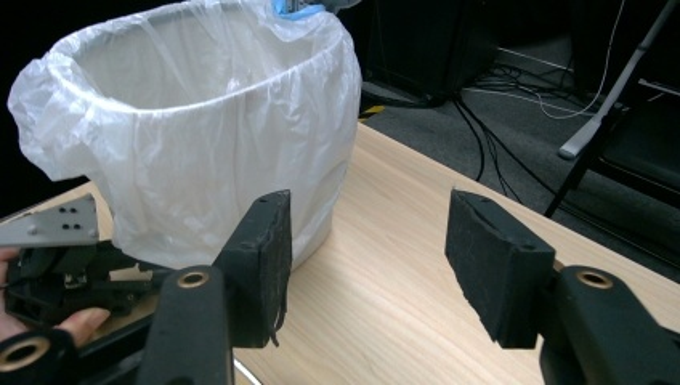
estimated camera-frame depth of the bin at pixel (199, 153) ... 21.6 centimetres.
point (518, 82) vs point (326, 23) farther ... Point (518, 82).
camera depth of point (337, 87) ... 25.9 centimetres.
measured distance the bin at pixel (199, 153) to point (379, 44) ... 173.1 centimetres.
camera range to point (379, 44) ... 176.1 centimetres.
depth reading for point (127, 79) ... 32.0 centimetres.
